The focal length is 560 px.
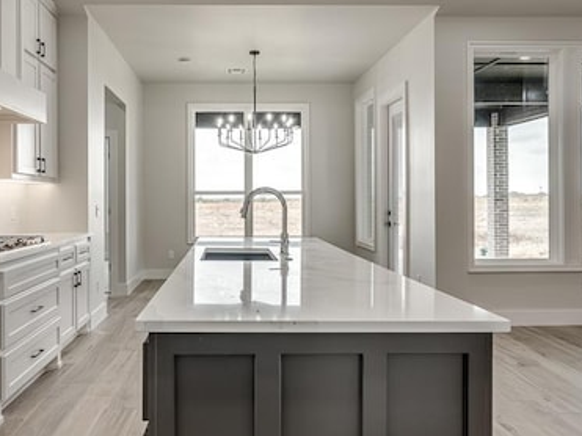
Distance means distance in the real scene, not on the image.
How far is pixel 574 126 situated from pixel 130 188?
193 inches

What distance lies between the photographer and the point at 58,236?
4251 millimetres

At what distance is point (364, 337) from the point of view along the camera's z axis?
59.4 inches

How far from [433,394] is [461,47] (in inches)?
180

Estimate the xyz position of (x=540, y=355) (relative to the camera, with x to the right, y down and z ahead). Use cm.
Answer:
(187, 104, 461)

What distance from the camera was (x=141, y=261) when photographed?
25.6 ft

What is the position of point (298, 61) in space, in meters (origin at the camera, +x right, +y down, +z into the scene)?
(0.08, -1.96, 6.97)

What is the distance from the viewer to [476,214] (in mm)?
5554

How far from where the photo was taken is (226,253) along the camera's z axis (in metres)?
3.26

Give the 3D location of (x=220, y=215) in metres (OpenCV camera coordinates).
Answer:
(-1.06, -0.04, 8.16)

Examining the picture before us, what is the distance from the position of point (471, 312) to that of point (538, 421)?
2.11 meters

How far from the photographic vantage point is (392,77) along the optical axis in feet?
21.6

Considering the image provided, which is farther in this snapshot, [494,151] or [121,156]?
[121,156]

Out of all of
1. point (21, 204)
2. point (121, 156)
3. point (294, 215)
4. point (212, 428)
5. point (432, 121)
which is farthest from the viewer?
point (294, 215)

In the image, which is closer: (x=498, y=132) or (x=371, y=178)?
(x=498, y=132)

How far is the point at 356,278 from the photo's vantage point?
214 cm

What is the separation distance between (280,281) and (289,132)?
15.4 ft

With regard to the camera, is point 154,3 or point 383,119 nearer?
point 154,3

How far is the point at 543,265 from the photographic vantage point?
5629 mm

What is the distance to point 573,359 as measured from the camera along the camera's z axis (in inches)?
178

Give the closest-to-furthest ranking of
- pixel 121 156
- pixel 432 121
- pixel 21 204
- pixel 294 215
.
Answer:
1. pixel 21 204
2. pixel 432 121
3. pixel 121 156
4. pixel 294 215

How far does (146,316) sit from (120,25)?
4.60m

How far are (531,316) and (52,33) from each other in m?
5.06
